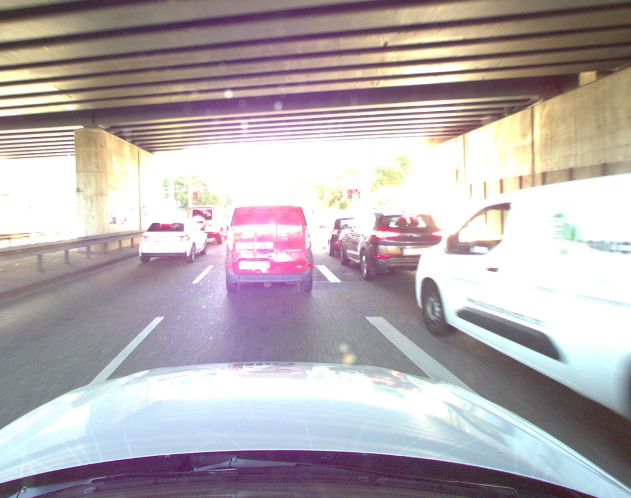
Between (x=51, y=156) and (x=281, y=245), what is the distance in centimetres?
2130

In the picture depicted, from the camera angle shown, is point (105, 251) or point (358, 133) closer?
point (105, 251)

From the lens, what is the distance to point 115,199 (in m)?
14.7

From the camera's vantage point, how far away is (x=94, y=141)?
13.3 meters

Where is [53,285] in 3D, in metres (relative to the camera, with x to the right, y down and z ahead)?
(-5.74, 0.82, 7.73)

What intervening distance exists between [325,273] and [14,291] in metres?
6.93

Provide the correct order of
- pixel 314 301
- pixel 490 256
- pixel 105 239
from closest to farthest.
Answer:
pixel 490 256, pixel 314 301, pixel 105 239

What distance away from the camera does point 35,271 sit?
8839 mm

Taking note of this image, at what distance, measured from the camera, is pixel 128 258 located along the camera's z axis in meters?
12.8

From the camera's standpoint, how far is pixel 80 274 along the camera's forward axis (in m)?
9.33

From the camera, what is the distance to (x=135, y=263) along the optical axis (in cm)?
1168

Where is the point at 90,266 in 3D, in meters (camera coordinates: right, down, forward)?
(-6.30, 0.49, 10.00)

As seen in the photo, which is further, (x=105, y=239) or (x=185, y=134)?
(x=185, y=134)

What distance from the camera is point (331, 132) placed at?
18.6 metres

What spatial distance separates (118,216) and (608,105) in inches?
639

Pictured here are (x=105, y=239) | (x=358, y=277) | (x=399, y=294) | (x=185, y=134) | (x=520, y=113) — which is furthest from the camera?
(x=185, y=134)

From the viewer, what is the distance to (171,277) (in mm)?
9266

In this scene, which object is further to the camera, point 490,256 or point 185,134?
point 185,134

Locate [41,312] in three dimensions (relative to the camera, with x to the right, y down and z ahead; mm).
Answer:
(-4369, 1025, 5656)

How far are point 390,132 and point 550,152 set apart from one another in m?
7.54

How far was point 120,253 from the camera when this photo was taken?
13.1 metres

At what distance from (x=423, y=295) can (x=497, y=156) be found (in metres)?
11.7

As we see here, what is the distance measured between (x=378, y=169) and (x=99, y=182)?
62722 millimetres
